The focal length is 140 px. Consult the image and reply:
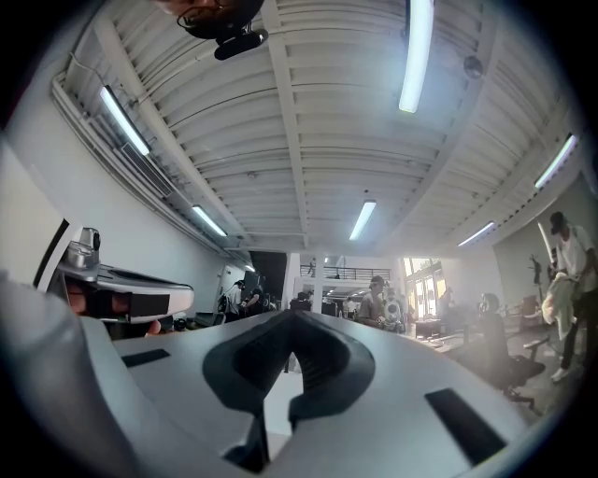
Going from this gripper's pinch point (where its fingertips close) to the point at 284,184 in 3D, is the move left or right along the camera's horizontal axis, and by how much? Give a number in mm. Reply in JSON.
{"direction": "left", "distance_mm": 175}

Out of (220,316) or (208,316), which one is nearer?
(220,316)

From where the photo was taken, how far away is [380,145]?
1.345m

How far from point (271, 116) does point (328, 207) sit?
1.729 m

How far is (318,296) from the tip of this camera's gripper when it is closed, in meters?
3.550

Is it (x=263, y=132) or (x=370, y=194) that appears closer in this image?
(x=263, y=132)

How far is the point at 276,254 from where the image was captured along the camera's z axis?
4658 mm

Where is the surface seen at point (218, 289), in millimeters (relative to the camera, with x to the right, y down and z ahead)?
(-2869, 1772, 4681)

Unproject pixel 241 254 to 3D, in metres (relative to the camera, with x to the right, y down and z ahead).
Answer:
(-1.982, 0.455, 4.935)

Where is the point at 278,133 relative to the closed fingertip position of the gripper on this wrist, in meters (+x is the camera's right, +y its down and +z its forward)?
(-0.194, -1.326, 1.310)

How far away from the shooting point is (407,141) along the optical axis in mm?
1200

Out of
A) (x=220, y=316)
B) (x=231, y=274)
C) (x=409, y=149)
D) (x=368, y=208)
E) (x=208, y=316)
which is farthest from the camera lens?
(x=231, y=274)

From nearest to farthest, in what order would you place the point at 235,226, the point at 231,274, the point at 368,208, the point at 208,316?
the point at 368,208
the point at 235,226
the point at 208,316
the point at 231,274

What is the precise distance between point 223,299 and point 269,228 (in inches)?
76.24

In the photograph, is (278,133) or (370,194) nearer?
(278,133)

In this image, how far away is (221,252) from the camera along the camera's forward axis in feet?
14.630

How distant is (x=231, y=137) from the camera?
1.458m

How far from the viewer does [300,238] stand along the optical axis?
3876mm

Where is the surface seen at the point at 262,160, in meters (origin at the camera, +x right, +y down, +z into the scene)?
(-0.467, -1.132, 1.759)

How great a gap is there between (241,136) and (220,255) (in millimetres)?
4369

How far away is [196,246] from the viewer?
3.754 meters

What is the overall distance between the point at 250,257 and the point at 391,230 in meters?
4.270

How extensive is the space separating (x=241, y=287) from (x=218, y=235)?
192.4 cm

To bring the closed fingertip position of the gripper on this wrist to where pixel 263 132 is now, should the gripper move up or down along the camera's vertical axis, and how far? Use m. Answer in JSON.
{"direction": "up", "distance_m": 1.358}

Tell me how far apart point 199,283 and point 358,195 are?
4.873 metres

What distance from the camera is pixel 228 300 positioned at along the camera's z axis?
2696mm

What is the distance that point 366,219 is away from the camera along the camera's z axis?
85.85 inches
